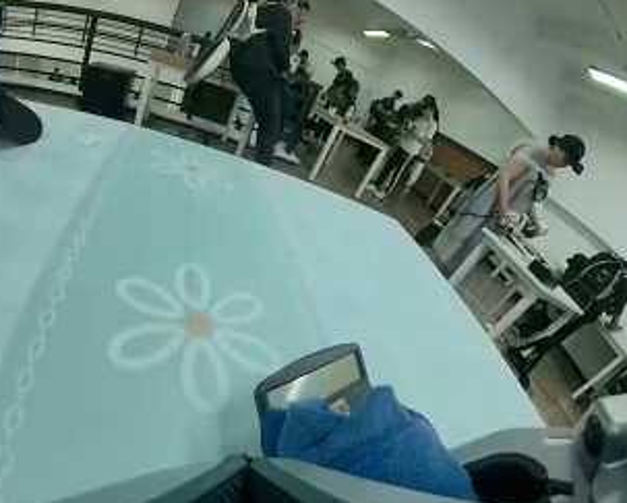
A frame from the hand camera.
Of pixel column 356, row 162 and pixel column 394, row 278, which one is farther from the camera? pixel column 356, row 162
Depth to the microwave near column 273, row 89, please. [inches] not found
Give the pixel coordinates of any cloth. column 371, row 441
